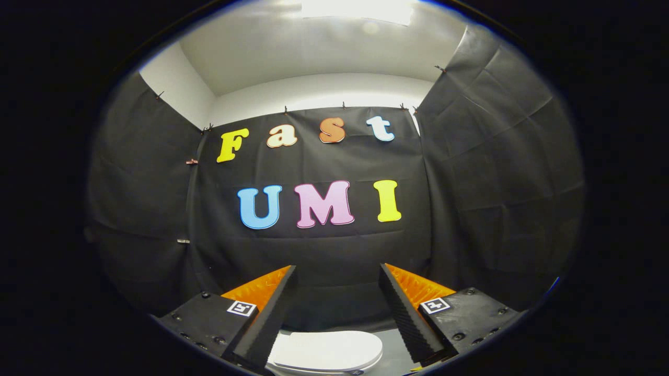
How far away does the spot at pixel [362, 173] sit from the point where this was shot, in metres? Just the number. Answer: 1.191
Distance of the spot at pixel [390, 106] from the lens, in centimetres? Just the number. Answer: 156.1
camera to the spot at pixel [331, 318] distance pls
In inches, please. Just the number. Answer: 33.6
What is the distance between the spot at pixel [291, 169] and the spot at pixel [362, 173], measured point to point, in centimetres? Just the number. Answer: 50.9
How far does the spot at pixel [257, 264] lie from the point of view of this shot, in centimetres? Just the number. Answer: 93.5
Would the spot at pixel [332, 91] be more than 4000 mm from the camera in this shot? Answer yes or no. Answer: No
